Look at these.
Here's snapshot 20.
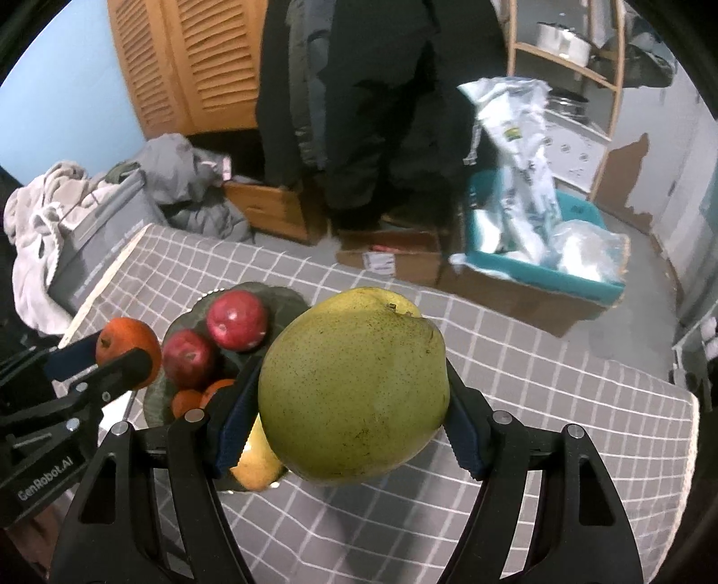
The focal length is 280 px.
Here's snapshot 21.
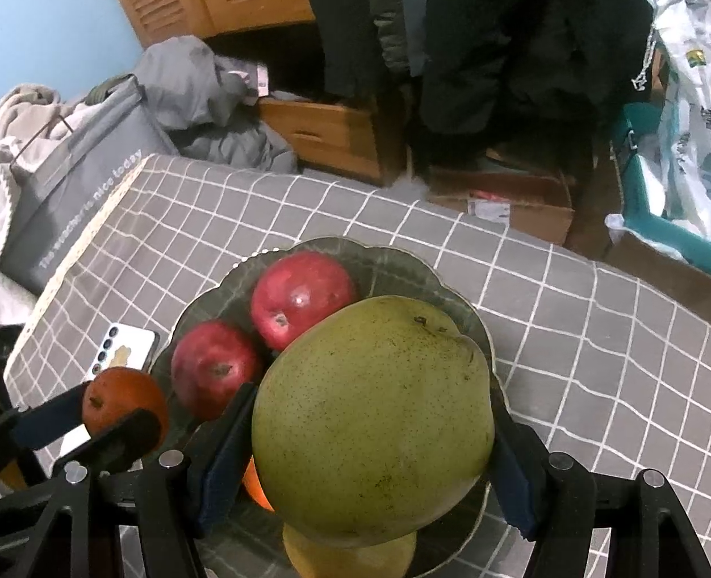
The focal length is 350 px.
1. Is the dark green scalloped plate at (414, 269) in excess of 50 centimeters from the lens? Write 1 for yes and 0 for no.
0
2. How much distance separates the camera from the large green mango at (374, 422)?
7.1 centimeters.
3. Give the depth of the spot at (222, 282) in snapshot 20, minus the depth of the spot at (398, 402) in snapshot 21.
31.7 centimeters.
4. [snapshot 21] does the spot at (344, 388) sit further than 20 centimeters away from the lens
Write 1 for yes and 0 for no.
0
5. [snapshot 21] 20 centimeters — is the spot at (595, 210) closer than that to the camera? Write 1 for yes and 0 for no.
0
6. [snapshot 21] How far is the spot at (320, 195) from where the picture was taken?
32.0 centimeters.
